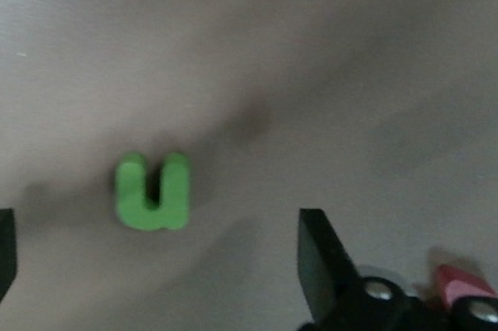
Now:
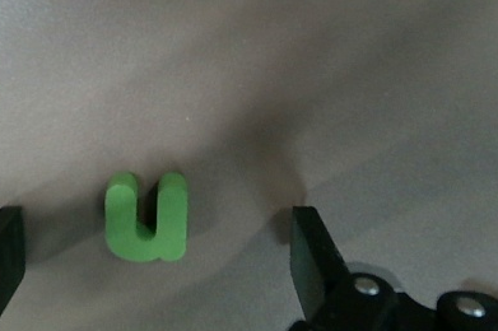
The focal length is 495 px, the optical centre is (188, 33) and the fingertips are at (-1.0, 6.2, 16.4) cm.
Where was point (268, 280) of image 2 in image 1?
[259, 249]
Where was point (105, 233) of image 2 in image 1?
[115, 205]
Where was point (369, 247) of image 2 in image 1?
[347, 219]
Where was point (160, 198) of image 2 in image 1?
[164, 175]
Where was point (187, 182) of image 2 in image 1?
[188, 161]
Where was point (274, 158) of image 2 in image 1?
[266, 140]
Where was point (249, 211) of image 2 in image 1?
[244, 186]
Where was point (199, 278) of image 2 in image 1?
[199, 245]
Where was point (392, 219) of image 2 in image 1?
[366, 194]
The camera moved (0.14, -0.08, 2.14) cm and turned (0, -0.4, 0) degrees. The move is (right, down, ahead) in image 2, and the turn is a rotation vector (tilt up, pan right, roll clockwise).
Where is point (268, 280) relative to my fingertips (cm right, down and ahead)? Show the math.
In image 1: (259, 249)
Lens distortion: small
With the camera's turn undone = (259, 249) rotated by (0, 0.4, 0) degrees = (263, 249)
Shift in y = 249 - 280 = -31 px
Pixels from centre = 249 - 33 = 216 px
Depth = (focal length · move down - pixels from centre · move ahead) / shift = (495 · (-0.08) - 216 · 2.14) / (-31) = (-39.6 - 462.24) / (-31) = -501.84 / (-31) = 16.2 cm
Right of the camera = (x - centre x) · depth / focal length = (268 - 188) · 16.2 / 495 = 2.6 cm
Down from the camera = (y - centre y) · depth / focal length = (280 - 33) · 16.2 / 495 = 8.1 cm
Offset = (right, down, depth) - fingertips = (2.6, 8.1, 16.2) - (-1.0, 6.2, 16.4) = (3.6, 1.9, -0.2) cm
Between the fingers? no
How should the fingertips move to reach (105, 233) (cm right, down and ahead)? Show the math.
In image 1: (115, 205)
Lens distortion: small
With the camera's turn undone = (115, 205) rotated by (0, 0.4, 0) degrees = (119, 205)
Shift in y = 205 - 233 = -28 px
Pixels from centre = 205 - 33 = 172 px
Depth = (focal length · move down - pixels from centre · move ahead) / shift = (495 · (-0.08) - 172 · 2.14) / (-28) = (-39.6 - 368.08) / (-28) = -407.68 / (-28) = 14.6 cm
Right of the camera = (x - centre x) · depth / focal length = (105 - 188) · 14.6 / 495 = -2.4 cm
Down from the camera = (y - centre y) · depth / focal length = (233 - 33) · 14.6 / 495 = 5.9 cm
Offset = (right, down, depth) - fingertips = (-2.4, 5.9, 14.6) - (-1.0, 6.2, 16.4) = (-1.4, -0.3, -1.8) cm
Between the fingers? yes
